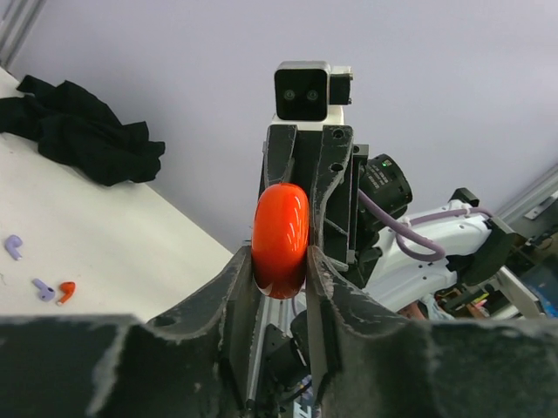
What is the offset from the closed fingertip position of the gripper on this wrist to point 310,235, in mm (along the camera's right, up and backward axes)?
(15, 6, -14)

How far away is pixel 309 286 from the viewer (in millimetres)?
120

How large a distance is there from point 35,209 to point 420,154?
27.75 inches

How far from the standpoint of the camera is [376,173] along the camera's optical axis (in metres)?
0.31

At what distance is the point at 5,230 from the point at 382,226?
1.462 feet

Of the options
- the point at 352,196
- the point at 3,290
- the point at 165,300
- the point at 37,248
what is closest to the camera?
the point at 352,196

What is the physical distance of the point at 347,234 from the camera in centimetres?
22.3

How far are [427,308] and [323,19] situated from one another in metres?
0.76

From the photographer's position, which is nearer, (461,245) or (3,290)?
(3,290)

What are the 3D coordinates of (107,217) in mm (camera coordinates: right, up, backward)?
(-291, -15, -557)

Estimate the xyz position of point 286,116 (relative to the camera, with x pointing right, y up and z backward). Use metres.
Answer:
(0.002, 0.074, -0.272)

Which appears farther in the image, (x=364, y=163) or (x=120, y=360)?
(x=364, y=163)

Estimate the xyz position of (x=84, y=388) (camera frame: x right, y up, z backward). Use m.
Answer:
(-0.018, -0.016, -0.030)

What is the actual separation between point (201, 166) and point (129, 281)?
1.105 feet

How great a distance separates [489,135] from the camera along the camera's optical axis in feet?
2.34

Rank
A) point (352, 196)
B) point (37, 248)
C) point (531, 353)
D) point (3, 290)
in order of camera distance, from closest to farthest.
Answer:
point (531, 353) < point (352, 196) < point (3, 290) < point (37, 248)

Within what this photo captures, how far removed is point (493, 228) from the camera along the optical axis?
0.43 metres

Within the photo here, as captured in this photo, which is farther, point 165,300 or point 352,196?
point 165,300

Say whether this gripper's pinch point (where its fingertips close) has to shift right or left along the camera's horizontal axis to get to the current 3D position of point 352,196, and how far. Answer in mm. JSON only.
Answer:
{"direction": "right", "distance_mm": 52}

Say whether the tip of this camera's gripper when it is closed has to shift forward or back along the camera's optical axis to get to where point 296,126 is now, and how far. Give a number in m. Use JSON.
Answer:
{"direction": "forward", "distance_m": 0.093}

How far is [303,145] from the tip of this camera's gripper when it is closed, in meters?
0.12

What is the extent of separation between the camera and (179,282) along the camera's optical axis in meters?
0.57

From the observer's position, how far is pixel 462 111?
0.70 meters

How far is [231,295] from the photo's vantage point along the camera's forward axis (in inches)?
3.56

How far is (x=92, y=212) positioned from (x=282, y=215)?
0.51 m

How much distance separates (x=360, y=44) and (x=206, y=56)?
1.006 feet

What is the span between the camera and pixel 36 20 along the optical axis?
2.194 ft
